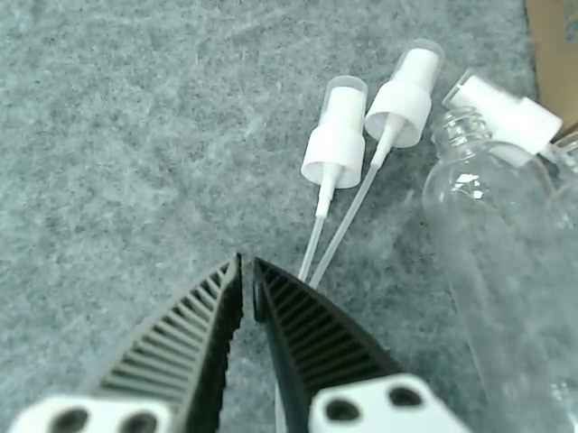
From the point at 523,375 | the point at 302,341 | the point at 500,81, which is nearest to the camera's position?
the point at 302,341

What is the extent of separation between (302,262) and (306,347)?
61mm

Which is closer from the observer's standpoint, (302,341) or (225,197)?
(302,341)

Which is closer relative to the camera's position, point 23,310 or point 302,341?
point 302,341

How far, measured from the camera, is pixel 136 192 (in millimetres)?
157

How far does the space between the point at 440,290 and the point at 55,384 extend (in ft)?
0.449

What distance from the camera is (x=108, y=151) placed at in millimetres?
163

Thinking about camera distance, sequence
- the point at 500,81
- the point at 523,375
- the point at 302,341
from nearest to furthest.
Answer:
the point at 302,341, the point at 523,375, the point at 500,81

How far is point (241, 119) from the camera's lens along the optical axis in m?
0.166

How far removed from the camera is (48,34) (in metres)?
0.180

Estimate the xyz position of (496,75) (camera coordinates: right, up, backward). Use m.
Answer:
(0.088, 0.062, -0.173)

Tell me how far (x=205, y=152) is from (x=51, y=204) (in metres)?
0.061

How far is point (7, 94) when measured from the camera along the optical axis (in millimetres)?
171

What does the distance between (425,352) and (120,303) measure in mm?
108

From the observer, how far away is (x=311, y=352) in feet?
0.286

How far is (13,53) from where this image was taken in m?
0.177

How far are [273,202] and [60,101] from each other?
0.099 metres

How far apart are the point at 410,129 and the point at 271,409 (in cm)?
10.9

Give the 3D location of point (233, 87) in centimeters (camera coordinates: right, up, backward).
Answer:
(-2.3, 5.6, -17.1)

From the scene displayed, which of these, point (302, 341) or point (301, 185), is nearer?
point (302, 341)

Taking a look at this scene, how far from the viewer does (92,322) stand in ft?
0.472

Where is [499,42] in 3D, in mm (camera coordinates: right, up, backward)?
(92, 78, -178)

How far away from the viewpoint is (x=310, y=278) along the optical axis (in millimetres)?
147
